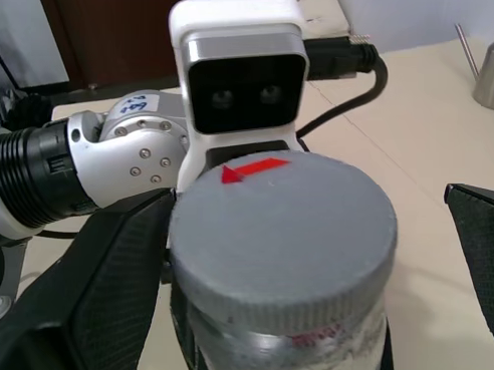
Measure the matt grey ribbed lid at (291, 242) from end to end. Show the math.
True size: about 4.0 cm
Opposite edges: (172, 242), (395, 242)
Size in the image = 395 - 172 = 223 px
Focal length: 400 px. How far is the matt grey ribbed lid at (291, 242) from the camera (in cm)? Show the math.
Depth = focal length * true size / size in the image = 400 * 4.0 / 223 = 7.2 cm
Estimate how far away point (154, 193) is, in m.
0.097
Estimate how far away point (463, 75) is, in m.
0.672
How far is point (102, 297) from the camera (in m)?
0.064
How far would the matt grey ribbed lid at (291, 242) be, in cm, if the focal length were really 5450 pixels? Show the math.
Depth = focal length * true size / size in the image = 5450 * 4.0 / 223 = 97.8 cm
